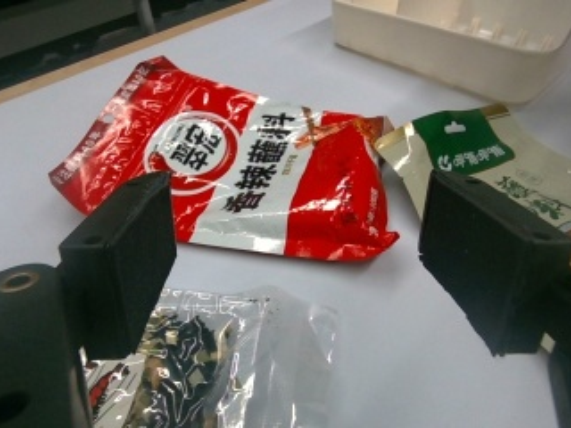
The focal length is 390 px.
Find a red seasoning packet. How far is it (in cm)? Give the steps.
Location: (243, 170)
Edges: (91, 127), (385, 208)
Apparent size = √((385 − 91)² + (208 − 127)²) = 305 px
Actual size ≈ 21.0 cm
Distance = focal length × actual size ÷ apparent size = 390 × 21.0 ÷ 305 = 26.9 cm
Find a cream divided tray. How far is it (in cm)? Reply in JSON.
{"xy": [452, 61], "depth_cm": 33.7}
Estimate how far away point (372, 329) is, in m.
0.196
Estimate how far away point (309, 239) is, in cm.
22.4
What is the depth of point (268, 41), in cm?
44.4
